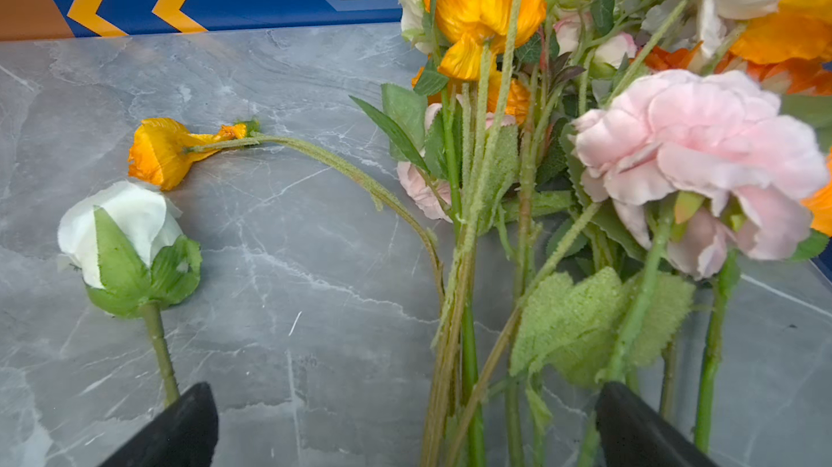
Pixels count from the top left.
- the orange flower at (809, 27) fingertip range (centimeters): 23.5
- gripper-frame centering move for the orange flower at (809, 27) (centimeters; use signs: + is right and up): 18.8, 6.7
